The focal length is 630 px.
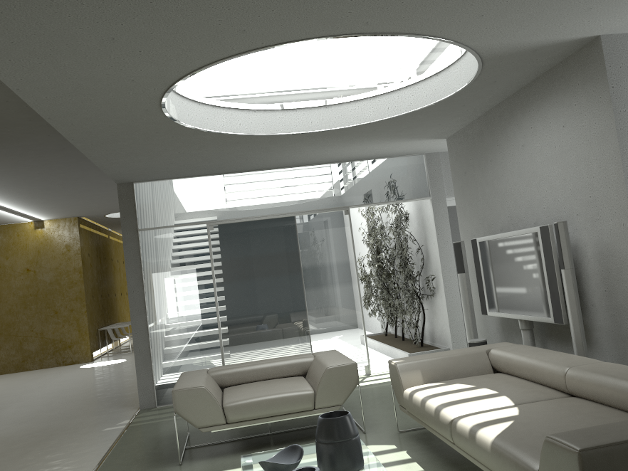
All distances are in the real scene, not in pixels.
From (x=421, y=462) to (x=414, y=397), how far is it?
0.42m

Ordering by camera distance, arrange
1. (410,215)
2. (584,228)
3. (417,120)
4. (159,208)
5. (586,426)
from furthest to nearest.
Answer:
(410,215), (159,208), (417,120), (584,228), (586,426)

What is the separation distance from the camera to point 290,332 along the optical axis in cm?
777

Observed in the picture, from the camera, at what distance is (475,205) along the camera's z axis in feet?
22.3

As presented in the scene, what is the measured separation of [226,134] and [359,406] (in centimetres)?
289

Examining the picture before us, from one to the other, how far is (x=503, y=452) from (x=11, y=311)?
1356 cm

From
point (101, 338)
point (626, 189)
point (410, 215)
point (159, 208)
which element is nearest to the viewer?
point (626, 189)

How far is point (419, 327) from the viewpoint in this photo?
30.8ft

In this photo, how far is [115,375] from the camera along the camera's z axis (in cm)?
1123

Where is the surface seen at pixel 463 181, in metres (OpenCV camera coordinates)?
(1.67, -0.60, 7.04)

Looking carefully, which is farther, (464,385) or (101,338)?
(101,338)

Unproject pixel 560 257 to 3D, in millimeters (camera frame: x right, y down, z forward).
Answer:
(1772, 156, 4506)

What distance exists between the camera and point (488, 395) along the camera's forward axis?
396 centimetres

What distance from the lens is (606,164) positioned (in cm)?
440

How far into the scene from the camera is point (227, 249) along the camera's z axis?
7.75 metres

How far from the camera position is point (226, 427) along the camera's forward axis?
4.95 metres

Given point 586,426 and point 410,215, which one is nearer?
point 586,426

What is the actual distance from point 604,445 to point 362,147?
533cm

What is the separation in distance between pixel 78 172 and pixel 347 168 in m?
4.31

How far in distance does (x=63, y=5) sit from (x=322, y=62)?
2.41 m

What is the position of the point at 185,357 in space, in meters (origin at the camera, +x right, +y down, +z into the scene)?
(-1.54, 1.46, 7.62)

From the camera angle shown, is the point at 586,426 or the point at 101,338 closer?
the point at 586,426

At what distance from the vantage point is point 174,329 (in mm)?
7633
